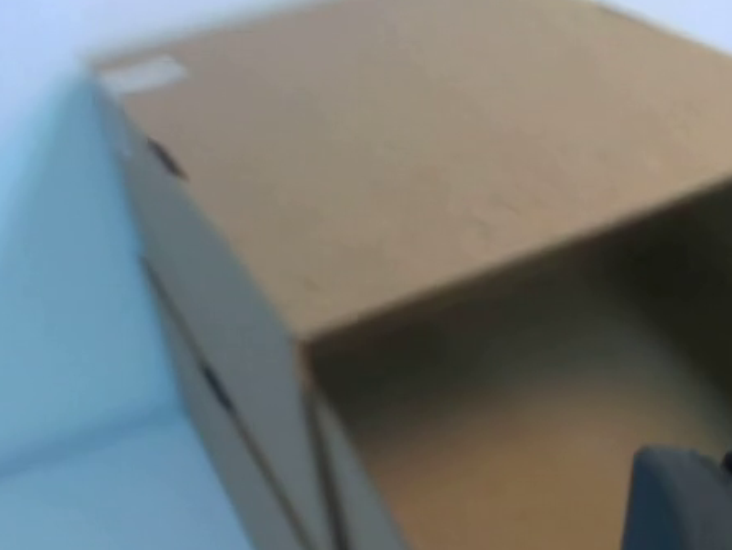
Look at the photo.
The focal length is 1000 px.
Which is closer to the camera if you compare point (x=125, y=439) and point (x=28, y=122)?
Point (x=125, y=439) and point (x=28, y=122) differ in depth, and the closer of them is point (x=28, y=122).
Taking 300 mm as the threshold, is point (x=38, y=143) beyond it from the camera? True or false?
True
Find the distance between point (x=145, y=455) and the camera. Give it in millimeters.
The distance from the camera to point (x=145, y=455) is 581 mm.
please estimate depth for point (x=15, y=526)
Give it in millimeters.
The z-distance from the camera to point (x=15, y=526) is 541 mm.
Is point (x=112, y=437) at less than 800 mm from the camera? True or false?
True
